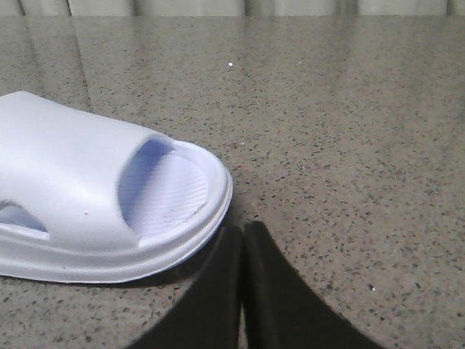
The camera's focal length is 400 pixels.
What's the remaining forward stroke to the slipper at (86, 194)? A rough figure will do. Around 0.05 m forward.
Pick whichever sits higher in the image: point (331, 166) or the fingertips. Point (331, 166) is higher in the image.
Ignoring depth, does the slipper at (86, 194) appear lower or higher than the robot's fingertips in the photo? The slipper at (86, 194) is higher in the photo.
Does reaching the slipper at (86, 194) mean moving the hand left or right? The answer is left.
